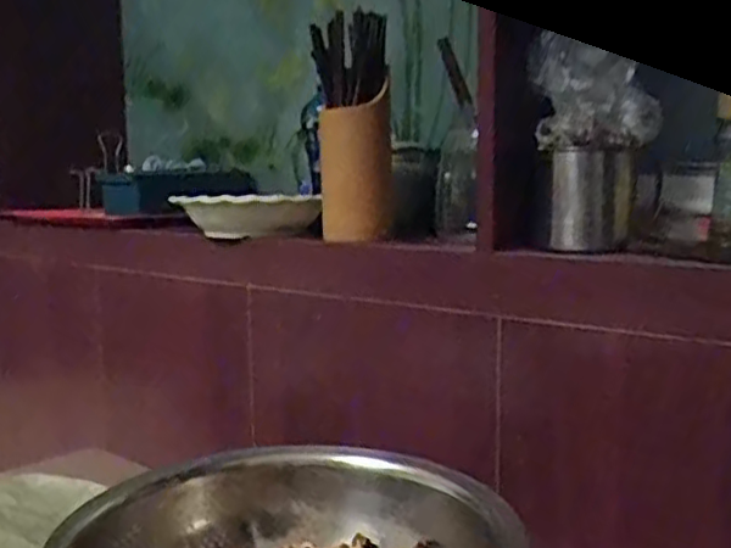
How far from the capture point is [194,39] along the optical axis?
5.056 ft

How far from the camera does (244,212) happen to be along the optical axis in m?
1.01

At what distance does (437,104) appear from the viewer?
108.7cm

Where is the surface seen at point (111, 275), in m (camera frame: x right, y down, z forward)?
(-0.423, 0.003, 1.285)

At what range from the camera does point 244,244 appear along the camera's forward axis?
1.06 m

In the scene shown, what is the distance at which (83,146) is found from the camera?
5.070 feet

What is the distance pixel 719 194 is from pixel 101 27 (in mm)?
1176

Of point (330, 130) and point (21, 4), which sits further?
point (21, 4)

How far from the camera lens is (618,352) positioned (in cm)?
74.6

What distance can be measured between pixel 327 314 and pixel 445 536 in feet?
1.35

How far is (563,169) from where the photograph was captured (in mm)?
824

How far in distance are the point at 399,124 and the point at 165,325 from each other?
497mm

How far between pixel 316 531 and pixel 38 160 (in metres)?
1.21

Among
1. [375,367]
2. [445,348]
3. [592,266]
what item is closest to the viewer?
[592,266]

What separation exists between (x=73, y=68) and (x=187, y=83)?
0.23m

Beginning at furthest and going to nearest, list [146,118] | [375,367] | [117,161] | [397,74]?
[146,118] → [117,161] → [397,74] → [375,367]

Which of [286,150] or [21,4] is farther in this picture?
[21,4]

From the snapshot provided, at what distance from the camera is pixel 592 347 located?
0.76 meters

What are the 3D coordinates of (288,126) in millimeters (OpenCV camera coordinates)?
(-126, -240, 1258)

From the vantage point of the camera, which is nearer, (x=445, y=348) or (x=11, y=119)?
(x=445, y=348)

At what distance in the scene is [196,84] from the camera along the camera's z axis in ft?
5.19

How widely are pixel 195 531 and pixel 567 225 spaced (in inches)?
19.25

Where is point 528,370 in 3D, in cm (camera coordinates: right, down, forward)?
(17.4, 10.4, 83.4)
